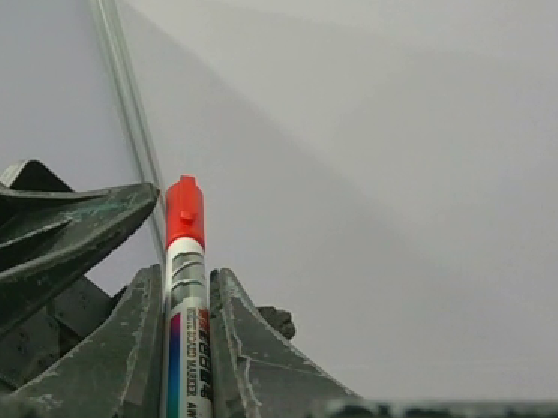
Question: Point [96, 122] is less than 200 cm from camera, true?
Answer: Yes.

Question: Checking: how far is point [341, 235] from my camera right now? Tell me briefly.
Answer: Roughly 88.5 cm from the viewpoint.

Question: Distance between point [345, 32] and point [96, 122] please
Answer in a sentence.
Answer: I get 41.6 cm.

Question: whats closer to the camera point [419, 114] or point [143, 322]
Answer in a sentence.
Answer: Point [143, 322] is the nearer one.

